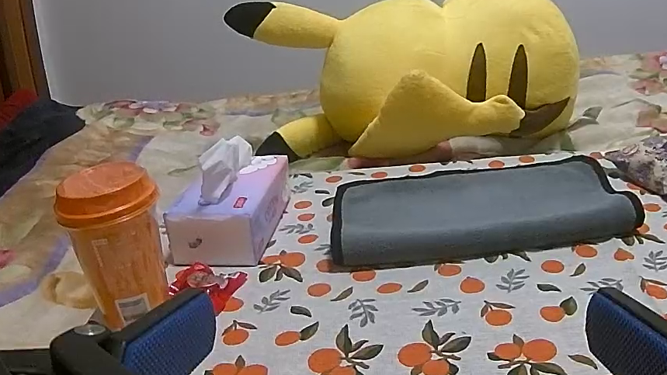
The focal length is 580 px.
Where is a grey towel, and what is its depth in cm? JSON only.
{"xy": [481, 213], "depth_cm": 57.4}
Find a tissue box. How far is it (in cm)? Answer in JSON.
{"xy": [229, 215], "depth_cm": 51.7}
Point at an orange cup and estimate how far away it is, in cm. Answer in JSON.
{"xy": [112, 231], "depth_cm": 36.9}
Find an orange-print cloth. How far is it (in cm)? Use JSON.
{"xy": [400, 344], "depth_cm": 41.3}
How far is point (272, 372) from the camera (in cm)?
38.8
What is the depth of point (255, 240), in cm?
52.7
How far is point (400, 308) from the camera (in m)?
0.457
